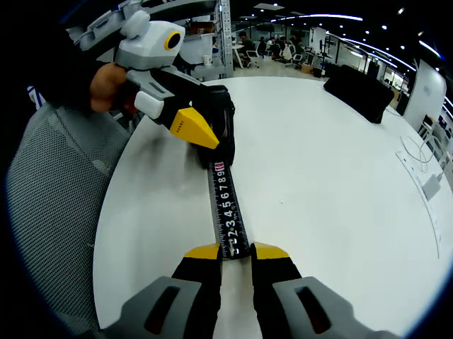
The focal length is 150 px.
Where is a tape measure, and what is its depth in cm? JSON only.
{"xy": [230, 229], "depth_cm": 12.2}
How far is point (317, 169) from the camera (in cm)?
17.3
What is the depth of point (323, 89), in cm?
39.4
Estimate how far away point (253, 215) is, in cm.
14.2
